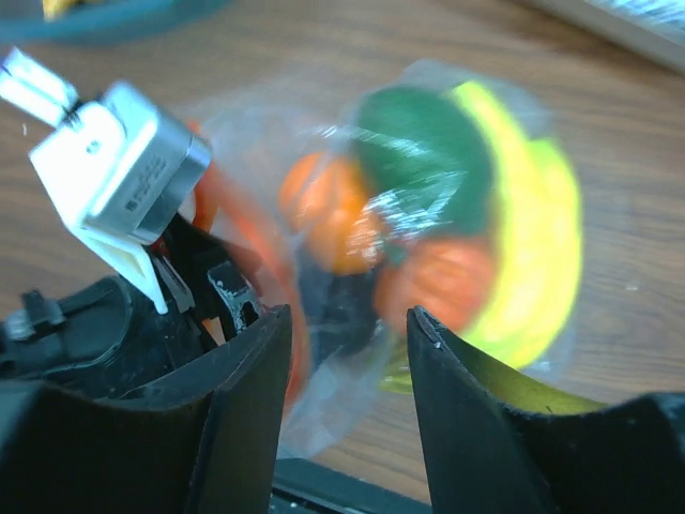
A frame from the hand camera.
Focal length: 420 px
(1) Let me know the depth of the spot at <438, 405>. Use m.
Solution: 0.098 metres
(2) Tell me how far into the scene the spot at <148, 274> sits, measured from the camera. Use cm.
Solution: 16.5 centimetres
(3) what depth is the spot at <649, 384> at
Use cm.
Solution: 29.8 centimetres
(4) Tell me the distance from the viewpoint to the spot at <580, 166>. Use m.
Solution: 0.298 metres
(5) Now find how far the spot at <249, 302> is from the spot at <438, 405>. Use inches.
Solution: 3.6 inches
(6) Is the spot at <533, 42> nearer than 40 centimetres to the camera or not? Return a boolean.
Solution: True
